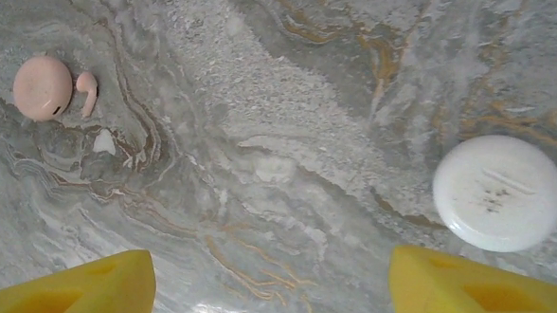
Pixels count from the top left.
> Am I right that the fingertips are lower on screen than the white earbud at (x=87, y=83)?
Yes
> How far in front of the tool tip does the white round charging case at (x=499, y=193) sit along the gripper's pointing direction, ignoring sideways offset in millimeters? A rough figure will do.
55 millimetres
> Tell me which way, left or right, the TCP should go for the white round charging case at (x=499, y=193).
Right
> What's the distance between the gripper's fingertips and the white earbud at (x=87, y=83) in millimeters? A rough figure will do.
227 millimetres
